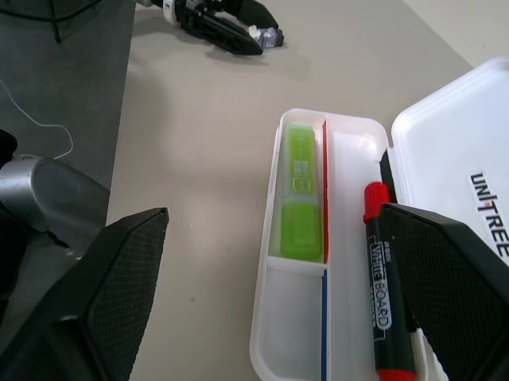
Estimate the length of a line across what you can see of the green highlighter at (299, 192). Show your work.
Actual size ≈ 2.4 cm
Edge pixels: (282, 192), (317, 192)
Size in pixels = 317 - 282 = 35 px
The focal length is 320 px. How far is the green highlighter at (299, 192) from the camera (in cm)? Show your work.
Distance from the camera = focal length · actual size / size in pixels = 320 · 2.4 / 35 = 21.9 cm
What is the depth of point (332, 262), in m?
0.198
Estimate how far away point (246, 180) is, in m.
0.241
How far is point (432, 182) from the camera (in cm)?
20.8
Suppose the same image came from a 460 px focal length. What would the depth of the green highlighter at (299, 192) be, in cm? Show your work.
Distance from the camera = focal length · actual size / size in pixels = 460 · 2.4 / 35 = 31.5 cm
